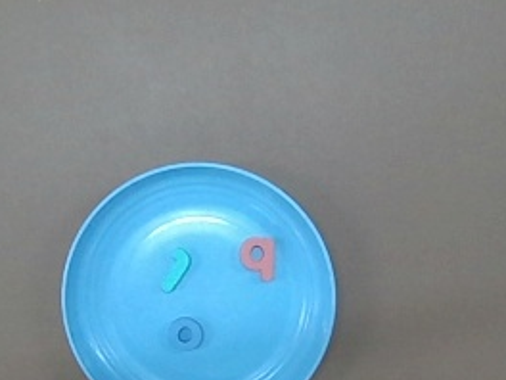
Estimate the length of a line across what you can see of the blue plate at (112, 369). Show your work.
True span ≈ 19.7 cm
Opposite edges: (62, 299), (336, 299)
Span in the image = 336 − 62 = 274 px
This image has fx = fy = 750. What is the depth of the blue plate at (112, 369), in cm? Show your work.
Distance = focal length × true span ÷ span in the image = 750 × 19.7 ÷ 274 = 53.9 cm
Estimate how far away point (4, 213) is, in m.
0.552
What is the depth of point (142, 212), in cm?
54.0
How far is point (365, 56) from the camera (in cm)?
53.8
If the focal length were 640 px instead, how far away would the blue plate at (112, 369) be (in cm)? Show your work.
Distance = focal length × true span ÷ span in the image = 640 × 19.7 ÷ 274 = 46.0 cm
